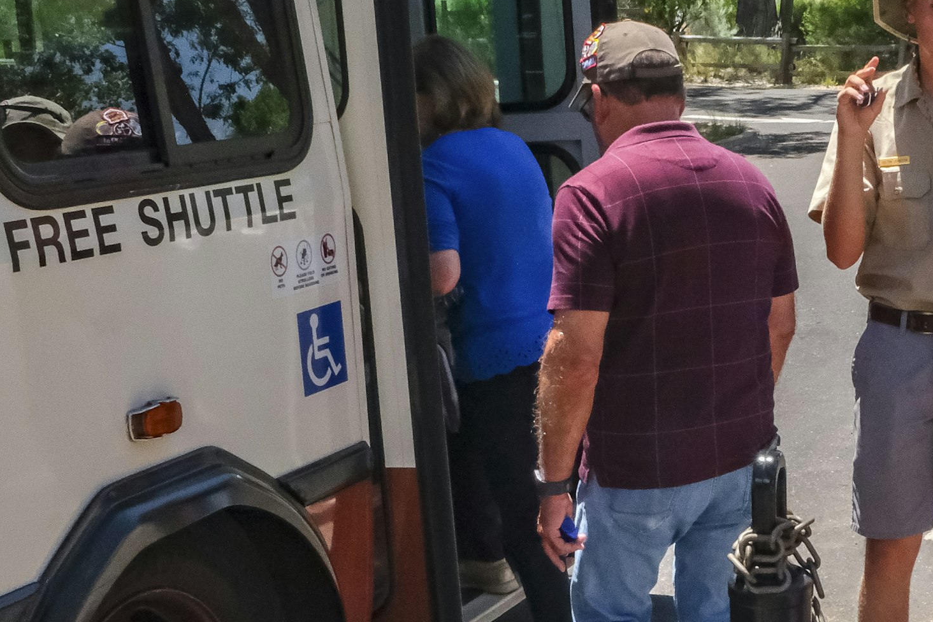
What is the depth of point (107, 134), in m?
3.211
